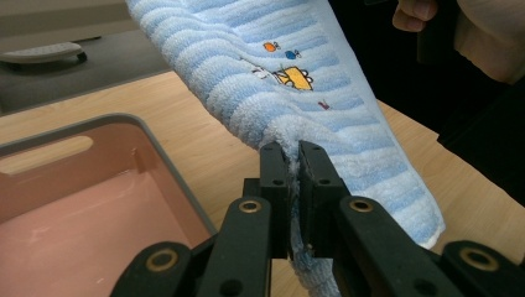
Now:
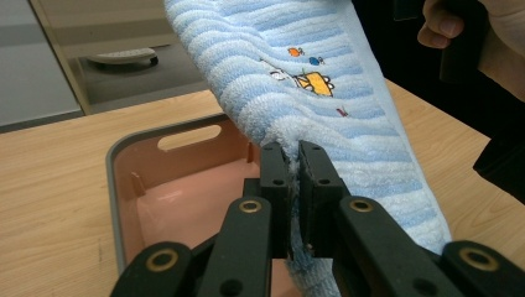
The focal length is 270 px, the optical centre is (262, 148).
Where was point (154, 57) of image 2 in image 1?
[81, 53]
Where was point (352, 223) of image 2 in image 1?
on the gripper
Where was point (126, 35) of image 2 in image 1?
[33, 29]
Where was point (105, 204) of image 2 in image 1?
out of view
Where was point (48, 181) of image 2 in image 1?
out of view
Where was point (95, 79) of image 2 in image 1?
[9, 82]
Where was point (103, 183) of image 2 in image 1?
out of view
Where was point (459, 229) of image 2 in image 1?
hidden
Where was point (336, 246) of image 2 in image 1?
on the gripper
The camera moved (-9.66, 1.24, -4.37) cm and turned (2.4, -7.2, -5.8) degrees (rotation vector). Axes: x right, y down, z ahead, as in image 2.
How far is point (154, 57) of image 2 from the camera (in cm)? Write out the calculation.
Match in image 1: (81, 53)
Lens distortion: small
Without the rotation = (81, 53) rotated by (-2.4, 7.2, 5.8) degrees = (137, 57)
Disparity in x = 137 - 154 = -17 px
Pixels from centre = 137 - 262 = -125 px
Depth = (focal length * move right - pixels from centre * move ahead) / disparity = (270 * (-9.66) - (-125) * (-4.37)) / (-17) = (-2608.2 - 546.25) / (-17) = -3154.45 / (-17) = 185.6 cm
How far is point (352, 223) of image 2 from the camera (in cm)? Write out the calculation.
Match in image 1: it moves with the camera, so can't triangulate
Depth: about 6.4 cm
